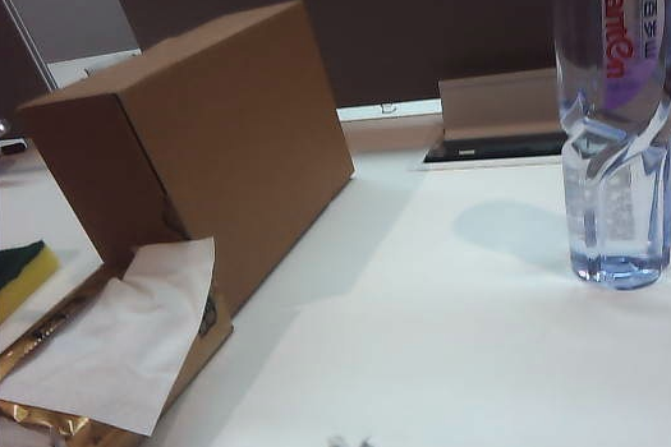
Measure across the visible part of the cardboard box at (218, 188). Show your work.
Real size ~ 24.1 cm
Edges: (100, 252), (339, 124)
Size in pixels = sqrt((339 - 100)**2 + (252 - 124)**2) = 271 px
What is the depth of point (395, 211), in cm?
52.6
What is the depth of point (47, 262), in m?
0.559
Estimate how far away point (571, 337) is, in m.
0.342
